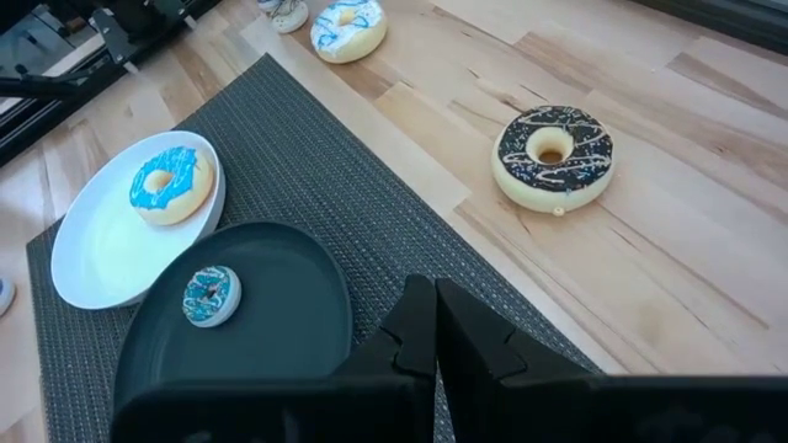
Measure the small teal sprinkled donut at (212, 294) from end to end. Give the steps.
Actual span ~ 4.9 cm
Edge pixels: (211, 266), (211, 326)
Span in pixels = 326 - 266 = 60 px
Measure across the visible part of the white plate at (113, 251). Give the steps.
Actual span ~ 19.3 cm
Edge pixels: (59, 294), (211, 147)
Span in pixels = sqrt((211 - 59)**2 + (294 - 147)**2) = 211 px
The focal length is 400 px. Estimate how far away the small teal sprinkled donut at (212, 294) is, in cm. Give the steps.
Depth = focal length * actual span / span in pixels = 400 * 4.9 / 60 = 32.7 cm
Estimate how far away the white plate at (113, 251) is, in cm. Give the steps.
Depth = focal length * actual span / span in pixels = 400 * 19.3 / 211 = 36.6 cm
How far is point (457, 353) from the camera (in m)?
0.079
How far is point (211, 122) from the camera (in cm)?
45.8
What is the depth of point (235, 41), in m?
0.524
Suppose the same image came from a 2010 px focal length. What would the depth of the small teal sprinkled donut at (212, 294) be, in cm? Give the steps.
Depth = focal length * actual span / span in pixels = 2010 * 4.9 / 60 = 164.2 cm
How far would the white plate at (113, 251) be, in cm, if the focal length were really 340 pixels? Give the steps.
Depth = focal length * actual span / span in pixels = 340 * 19.3 / 211 = 31.1 cm
